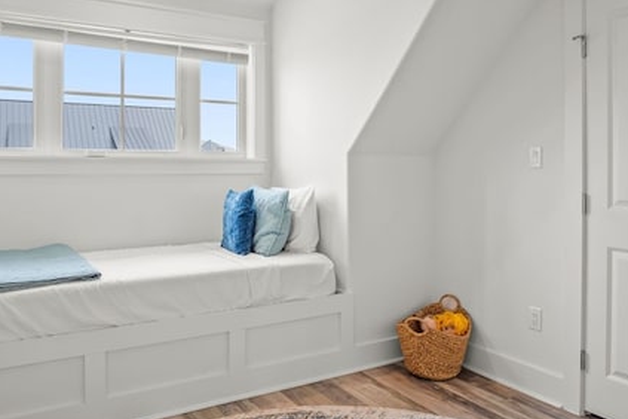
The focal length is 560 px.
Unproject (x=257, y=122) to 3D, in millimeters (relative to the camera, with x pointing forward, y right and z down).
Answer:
(3649, -374, -578)

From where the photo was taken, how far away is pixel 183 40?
3.40 m

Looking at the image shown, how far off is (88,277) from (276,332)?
3.09ft

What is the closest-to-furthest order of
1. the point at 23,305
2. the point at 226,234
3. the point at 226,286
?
the point at 23,305 → the point at 226,286 → the point at 226,234

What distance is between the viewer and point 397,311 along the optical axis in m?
3.20

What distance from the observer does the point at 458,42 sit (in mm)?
2602

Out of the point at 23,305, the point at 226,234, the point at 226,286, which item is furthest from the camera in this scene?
the point at 226,234

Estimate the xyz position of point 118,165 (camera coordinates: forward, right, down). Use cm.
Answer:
(321, -114, -26)

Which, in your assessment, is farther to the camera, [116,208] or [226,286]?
[116,208]

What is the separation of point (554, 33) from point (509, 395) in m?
1.73

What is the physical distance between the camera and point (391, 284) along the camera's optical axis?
3171 mm

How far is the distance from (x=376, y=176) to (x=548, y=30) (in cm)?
112

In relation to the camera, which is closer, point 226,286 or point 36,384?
point 36,384

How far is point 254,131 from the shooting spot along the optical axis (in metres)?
3.66

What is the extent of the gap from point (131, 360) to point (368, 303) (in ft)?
4.22

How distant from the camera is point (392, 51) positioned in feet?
8.61

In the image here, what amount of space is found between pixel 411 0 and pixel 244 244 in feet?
4.95

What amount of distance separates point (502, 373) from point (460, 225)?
31.2 inches

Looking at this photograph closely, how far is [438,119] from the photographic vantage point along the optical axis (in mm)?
3020

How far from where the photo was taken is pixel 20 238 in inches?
117

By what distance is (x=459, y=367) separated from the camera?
297cm

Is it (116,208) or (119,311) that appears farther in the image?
(116,208)

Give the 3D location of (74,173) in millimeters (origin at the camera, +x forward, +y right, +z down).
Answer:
(3093, -1342, -206)
